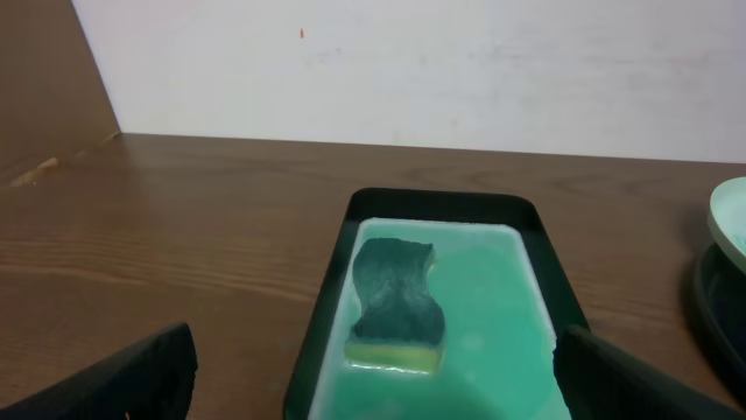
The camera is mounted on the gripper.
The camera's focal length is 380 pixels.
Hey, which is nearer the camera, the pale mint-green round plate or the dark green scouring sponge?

The dark green scouring sponge.

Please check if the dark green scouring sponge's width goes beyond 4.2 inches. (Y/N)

N.

